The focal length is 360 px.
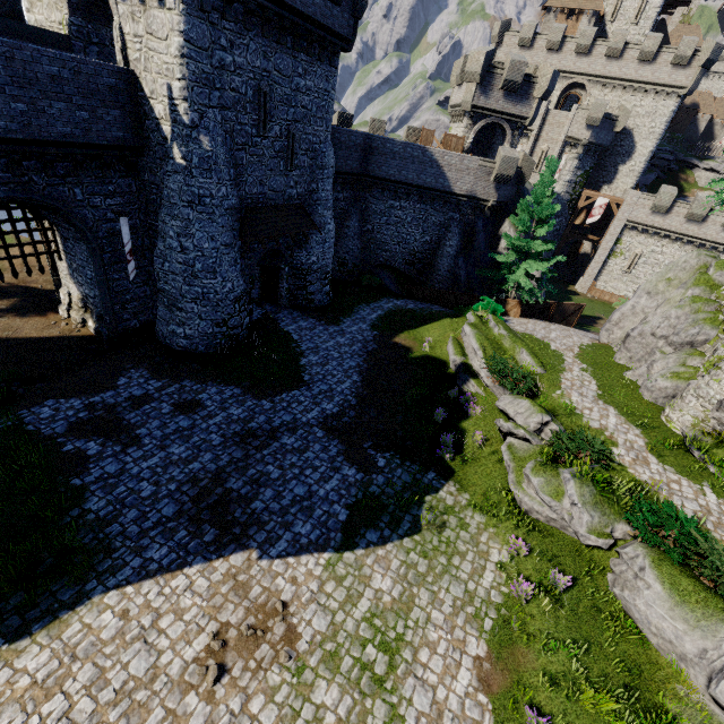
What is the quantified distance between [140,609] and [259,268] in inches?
752

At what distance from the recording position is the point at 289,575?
385 inches

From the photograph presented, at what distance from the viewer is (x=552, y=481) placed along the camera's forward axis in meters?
12.0

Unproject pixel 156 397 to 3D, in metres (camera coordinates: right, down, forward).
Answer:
(-8.48, 1.47, 14.95)

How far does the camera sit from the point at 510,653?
30.1 feet

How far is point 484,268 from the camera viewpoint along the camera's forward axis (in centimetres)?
2828

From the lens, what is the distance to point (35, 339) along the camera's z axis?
56.3ft

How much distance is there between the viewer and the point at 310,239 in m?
22.6

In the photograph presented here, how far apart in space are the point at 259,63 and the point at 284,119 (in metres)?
2.54

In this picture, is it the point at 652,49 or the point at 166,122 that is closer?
the point at 166,122

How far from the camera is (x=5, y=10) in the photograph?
43.7 ft

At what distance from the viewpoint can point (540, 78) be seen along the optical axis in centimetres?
2734

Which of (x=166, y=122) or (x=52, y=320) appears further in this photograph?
(x=52, y=320)

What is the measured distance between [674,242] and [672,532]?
38.4 metres

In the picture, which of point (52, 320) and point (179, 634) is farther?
point (52, 320)

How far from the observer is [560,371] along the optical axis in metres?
18.3

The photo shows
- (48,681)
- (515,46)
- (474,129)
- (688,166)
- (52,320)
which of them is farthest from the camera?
(688,166)

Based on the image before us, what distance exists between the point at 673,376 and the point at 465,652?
1525cm

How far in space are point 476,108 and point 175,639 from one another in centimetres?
3571

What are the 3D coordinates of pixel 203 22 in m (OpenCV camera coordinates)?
(-5.58, -11.94, 12.71)

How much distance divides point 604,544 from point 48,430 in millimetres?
18456

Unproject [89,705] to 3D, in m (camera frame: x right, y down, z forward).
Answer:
(-5.35, 6.76, 7.12)

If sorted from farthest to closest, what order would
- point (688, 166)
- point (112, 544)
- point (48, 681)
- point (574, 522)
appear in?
point (688, 166)
point (574, 522)
point (112, 544)
point (48, 681)
